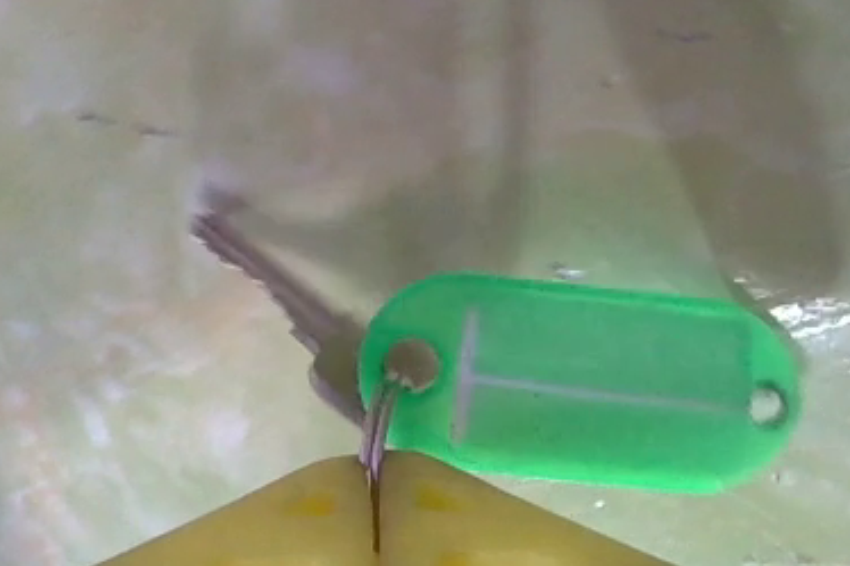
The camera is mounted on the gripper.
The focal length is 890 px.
Which side of the metal key at [273, 278], left or right from the camera's view, is farther from the green tag at [580, 380] for a hand to reach in? Left
Would tapping the metal key at [273, 278] from the left move it closer to the middle of the image? Yes
